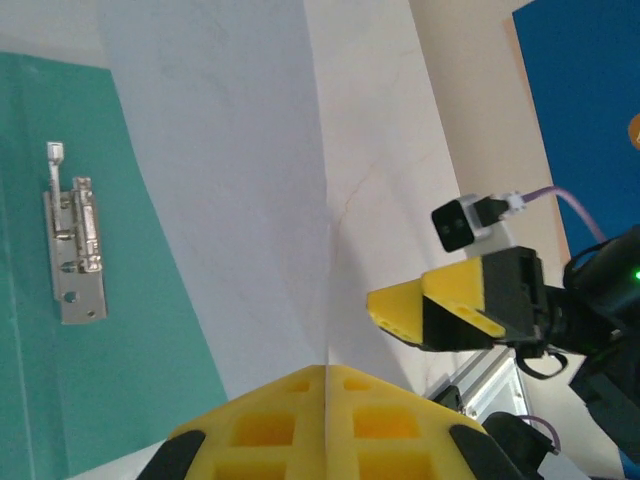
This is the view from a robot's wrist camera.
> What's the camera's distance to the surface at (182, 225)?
35.0 centimeters
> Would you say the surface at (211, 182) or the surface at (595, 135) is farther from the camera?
The surface at (595, 135)
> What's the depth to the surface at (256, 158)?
40.6 centimeters
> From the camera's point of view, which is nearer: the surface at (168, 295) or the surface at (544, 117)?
The surface at (168, 295)
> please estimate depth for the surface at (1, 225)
26.8 centimeters
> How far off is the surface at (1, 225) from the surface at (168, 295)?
12.6 centimeters
